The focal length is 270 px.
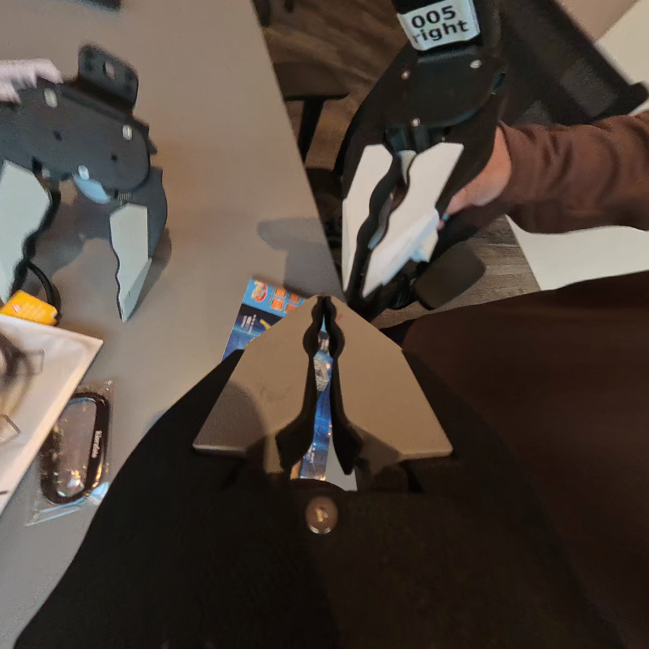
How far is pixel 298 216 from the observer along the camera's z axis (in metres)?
0.38

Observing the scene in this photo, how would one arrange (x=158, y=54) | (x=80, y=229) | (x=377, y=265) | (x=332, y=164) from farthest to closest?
(x=332, y=164)
(x=158, y=54)
(x=80, y=229)
(x=377, y=265)

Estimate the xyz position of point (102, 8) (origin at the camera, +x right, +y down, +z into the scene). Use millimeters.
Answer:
(-295, -420, 362)

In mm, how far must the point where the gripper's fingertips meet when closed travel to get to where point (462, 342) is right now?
208

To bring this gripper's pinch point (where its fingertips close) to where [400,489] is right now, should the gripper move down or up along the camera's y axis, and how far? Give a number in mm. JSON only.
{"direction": "down", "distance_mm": 49}

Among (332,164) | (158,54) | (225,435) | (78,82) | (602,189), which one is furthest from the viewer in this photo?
(332,164)

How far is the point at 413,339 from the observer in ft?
1.15

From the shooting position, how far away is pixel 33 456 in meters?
0.19

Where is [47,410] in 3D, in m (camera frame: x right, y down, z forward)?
(-0.202, 0.063, 0.199)

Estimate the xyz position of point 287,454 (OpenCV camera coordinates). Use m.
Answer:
(-0.010, 0.034, 0.072)

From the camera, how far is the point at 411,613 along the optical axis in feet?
0.13

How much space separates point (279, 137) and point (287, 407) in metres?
0.46

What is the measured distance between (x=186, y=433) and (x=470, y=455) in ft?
0.23

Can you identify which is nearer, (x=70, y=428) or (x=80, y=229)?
(x=70, y=428)

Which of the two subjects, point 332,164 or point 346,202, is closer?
point 346,202

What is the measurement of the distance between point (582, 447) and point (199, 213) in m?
0.40

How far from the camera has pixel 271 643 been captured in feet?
0.12

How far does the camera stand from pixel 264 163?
1.256 ft

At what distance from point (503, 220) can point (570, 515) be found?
265.6 centimetres

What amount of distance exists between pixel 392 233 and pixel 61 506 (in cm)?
28.6

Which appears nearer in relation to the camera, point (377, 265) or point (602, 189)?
point (377, 265)

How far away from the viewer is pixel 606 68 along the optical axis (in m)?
0.49

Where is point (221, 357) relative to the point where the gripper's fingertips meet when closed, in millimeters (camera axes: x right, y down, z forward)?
(-101, 48, 117)

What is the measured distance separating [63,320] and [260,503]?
0.28 m

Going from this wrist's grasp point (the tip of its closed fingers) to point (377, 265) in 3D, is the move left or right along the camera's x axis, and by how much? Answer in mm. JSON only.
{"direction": "right", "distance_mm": 33}

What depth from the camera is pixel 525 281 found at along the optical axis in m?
2.09

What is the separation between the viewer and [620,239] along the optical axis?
5.649ft
